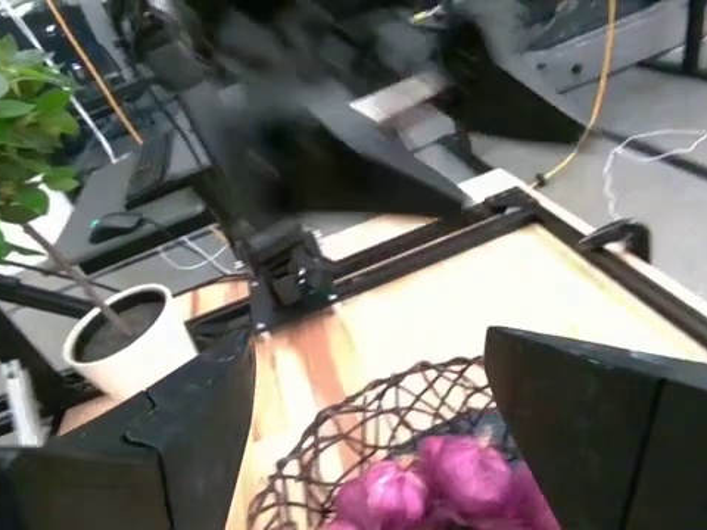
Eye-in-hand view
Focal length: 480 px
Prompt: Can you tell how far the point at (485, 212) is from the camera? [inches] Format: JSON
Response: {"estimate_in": 29}

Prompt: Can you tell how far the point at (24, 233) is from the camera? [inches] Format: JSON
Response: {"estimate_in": 16}

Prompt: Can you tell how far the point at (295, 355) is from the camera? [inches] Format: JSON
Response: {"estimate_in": 24}

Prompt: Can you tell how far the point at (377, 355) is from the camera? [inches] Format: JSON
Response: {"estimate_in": 22}

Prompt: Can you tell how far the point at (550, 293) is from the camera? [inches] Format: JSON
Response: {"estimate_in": 23}

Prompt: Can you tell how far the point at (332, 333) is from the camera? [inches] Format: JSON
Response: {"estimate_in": 25}

